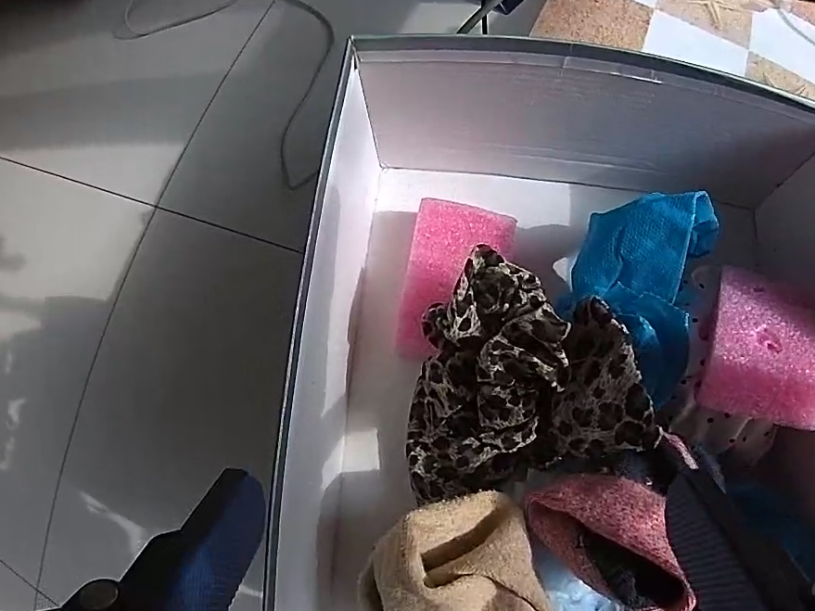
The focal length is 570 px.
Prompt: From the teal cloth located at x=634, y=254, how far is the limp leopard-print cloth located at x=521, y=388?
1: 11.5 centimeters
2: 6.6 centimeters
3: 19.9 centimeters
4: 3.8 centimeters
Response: 2

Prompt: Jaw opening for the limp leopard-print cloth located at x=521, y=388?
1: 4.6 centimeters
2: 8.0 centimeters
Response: 2

